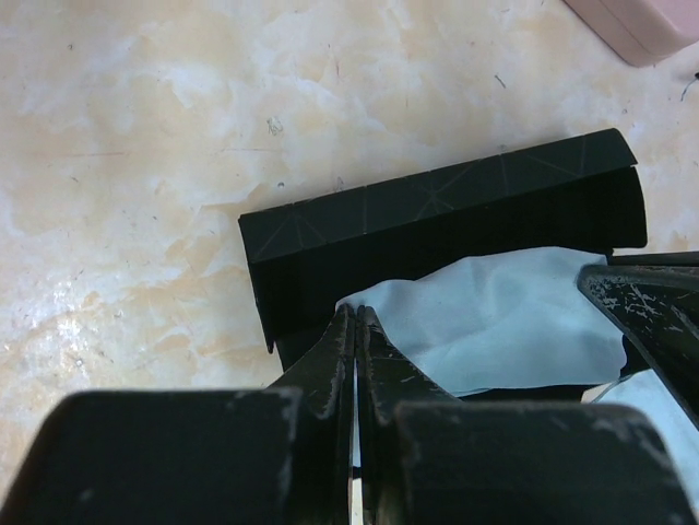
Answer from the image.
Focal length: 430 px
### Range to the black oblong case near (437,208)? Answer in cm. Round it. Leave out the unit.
16

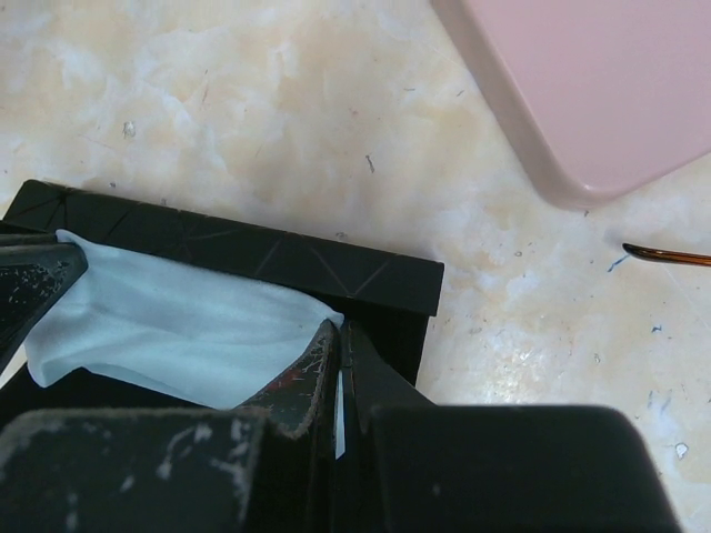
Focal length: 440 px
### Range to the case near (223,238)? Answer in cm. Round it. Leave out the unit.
15

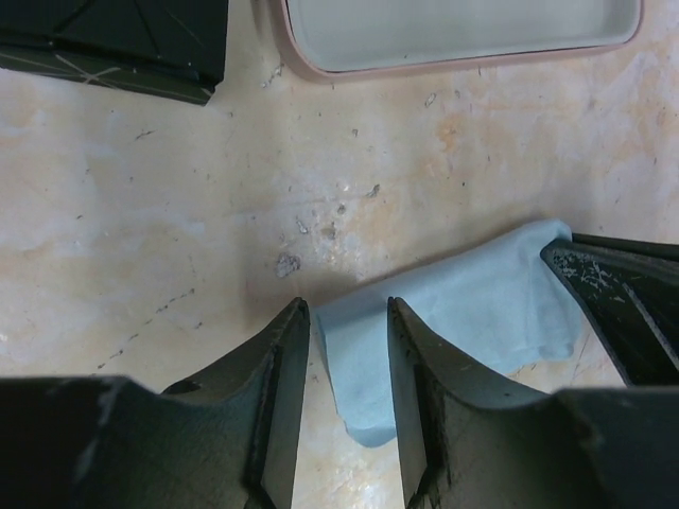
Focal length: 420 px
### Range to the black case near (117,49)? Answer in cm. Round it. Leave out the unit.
9

